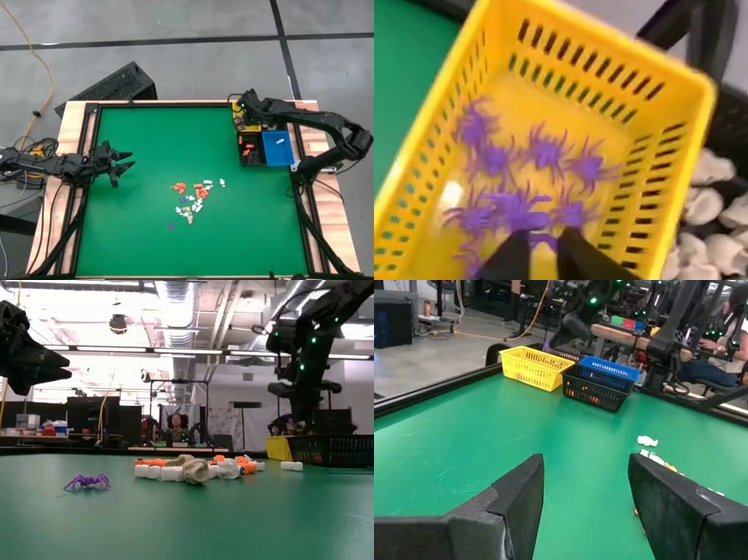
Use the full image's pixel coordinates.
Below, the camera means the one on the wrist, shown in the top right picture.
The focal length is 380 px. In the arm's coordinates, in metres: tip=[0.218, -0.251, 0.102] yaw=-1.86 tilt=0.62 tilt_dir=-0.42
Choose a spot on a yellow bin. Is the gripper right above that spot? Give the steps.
Yellow bin: at (394, 237)
Going straight down, the gripper lands at: (513, 259)
Error right in the image ≈ -0.055 m
Error up in the image ≈ 0.006 m
Image right, in the arm's axes = (cos(yaw), sin(yaw)) = (cos(-1.86), sin(-1.86)) = (-0.285, -0.958)
Image up, in the arm's axes = (-sin(yaw), cos(yaw)) = (0.958, -0.285)
Move = error right * image right + error up * image up = -0.055 * (-0.285, -0.958) + 0.006 * (0.958, -0.285) = (0.021, 0.051) m
Target = tip + move = (0.218, -0.251) + (0.021, 0.051) = (0.239, -0.200) m
Length of the move = sqrt(0.021^2 + 0.051^2) = 0.055 m
Lined up (within 0.02 m)? 0.055 >= 0.02, so no
